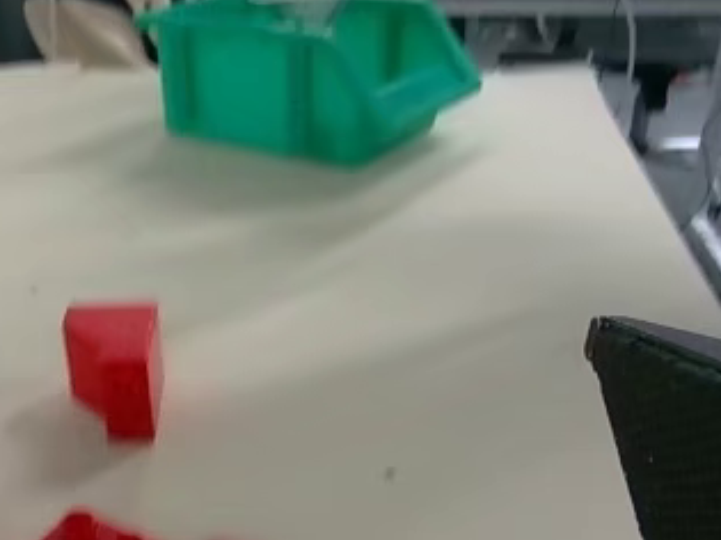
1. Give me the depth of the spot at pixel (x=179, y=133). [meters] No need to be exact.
0.58 m
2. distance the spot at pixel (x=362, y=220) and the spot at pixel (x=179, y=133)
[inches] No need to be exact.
7 in
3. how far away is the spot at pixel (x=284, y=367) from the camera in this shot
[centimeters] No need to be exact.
33 cm
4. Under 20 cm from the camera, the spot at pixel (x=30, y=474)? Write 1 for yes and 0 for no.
0
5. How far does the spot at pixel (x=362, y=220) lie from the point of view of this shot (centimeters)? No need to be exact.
46 cm
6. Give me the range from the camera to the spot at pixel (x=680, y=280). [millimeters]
411 mm
